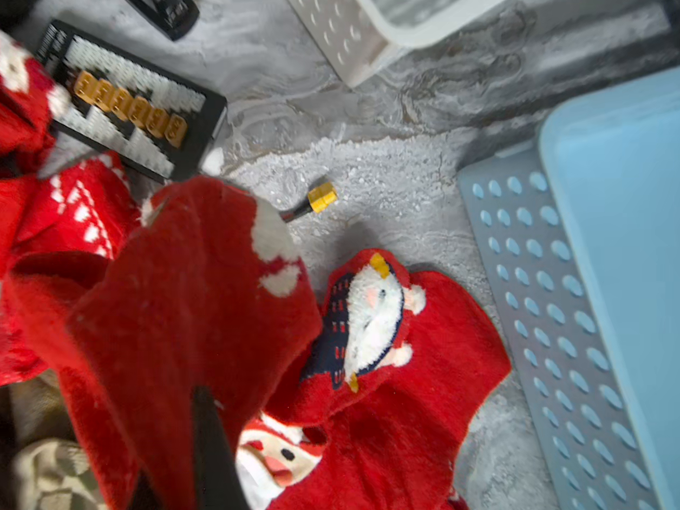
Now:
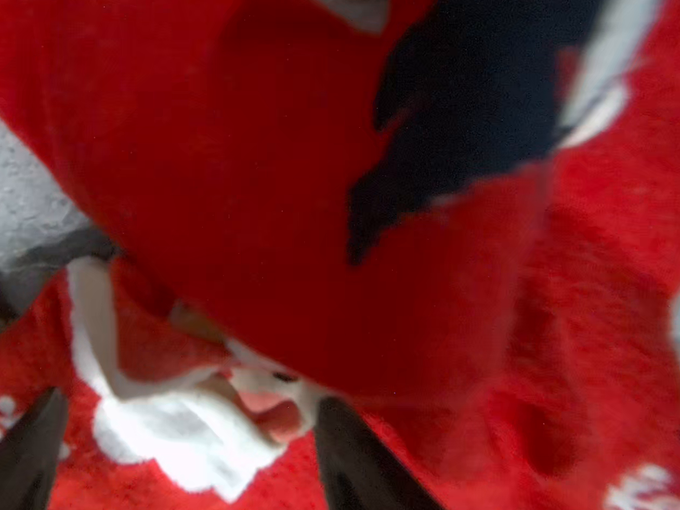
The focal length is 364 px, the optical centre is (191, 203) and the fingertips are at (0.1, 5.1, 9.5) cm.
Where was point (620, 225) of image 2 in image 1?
[431, 403]
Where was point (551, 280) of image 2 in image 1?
[394, 422]
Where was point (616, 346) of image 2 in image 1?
[419, 456]
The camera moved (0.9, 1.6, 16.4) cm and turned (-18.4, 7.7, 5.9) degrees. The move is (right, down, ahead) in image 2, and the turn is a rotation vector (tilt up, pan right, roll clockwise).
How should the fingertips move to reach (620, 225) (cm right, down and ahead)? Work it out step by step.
In image 1: (431, 403)
Lens distortion: small
Corrected for the turn = (431, 403) rotated by (18.4, -7.7, -5.9) degrees = (358, 243)
Parallax in x = 358 - 620 = -262 px
Pixels from centre = 358 - 191 = 167 px
Depth = (focal length * move right - pixels from centre * move ahead) / parallax = (364 * 0.9 - 167 * 16.4) / (-262) = (327.6 - 2738.8) / (-262) = -2411.2 / (-262) = 9.2 cm
Right of the camera = (x - centre x) * depth / focal length = (620 - 191) * 9.2 / 364 = 10.8 cm
Down from the camera = (y - centre y) * depth / focal length = (225 - 203) * 9.2 / 364 = 0.6 cm
Offset = (right, down, depth) - fingertips = (10.8, 0.6, 9.2) - (0.1, 5.1, 9.5) = (10.7, -4.5, -0.3) cm
Between the fingers? no
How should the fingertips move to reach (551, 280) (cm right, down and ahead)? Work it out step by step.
In image 1: (394, 422)
Lens distortion: small
Corrected for the turn = (394, 422) rotated by (18.4, -7.7, -5.9) degrees = (328, 262)
Parallax in x = 328 - 551 = -223 px
Pixels from centre = 328 - 191 = 137 px
Depth = (focal length * move right - pixels from centre * move ahead) / parallax = (364 * 0.9 - 137 * 16.4) / (-223) = (327.6 - 2246.8) / (-223) = -1919.2 / (-223) = 8.6 cm
Right of the camera = (x - centre x) * depth / focal length = (551 - 191) * 8.6 / 364 = 8.5 cm
Down from the camera = (y - centre y) * depth / focal length = (280 - 203) * 8.6 / 364 = 1.8 cm
Offset = (right, down, depth) - fingertips = (8.5, 1.8, 8.6) - (0.1, 5.1, 9.5) = (8.4, -3.3, -0.9) cm
Between the fingers? no
